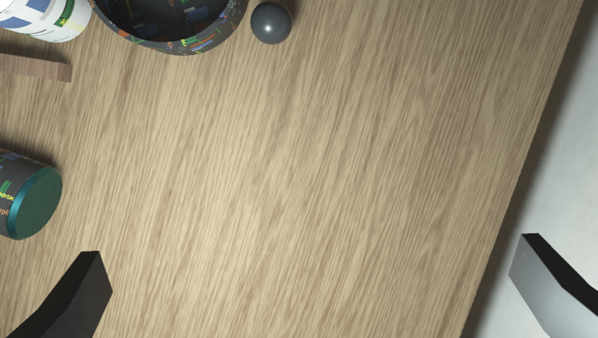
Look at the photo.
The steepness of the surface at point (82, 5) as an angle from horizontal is 90 degrees.
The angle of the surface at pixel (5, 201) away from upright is 79 degrees.
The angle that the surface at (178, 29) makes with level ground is 0 degrees.
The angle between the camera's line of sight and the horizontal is 83 degrees.
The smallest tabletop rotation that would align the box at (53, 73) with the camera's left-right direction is 9 degrees.
